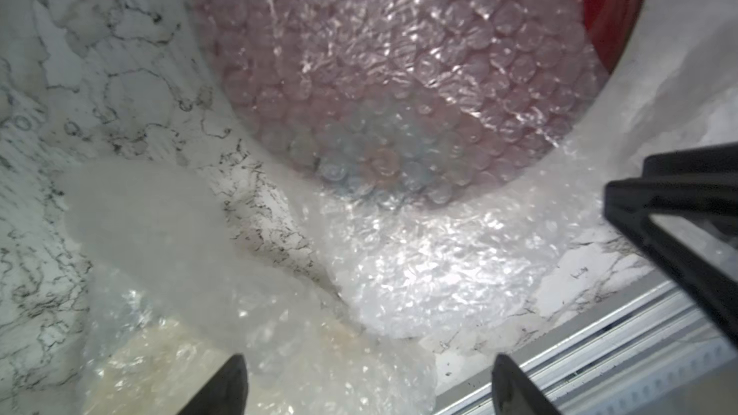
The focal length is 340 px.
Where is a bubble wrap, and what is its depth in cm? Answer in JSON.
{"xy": [386, 6], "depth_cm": 12.6}
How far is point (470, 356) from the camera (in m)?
0.219
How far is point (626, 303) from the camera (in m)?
0.226
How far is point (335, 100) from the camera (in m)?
0.137
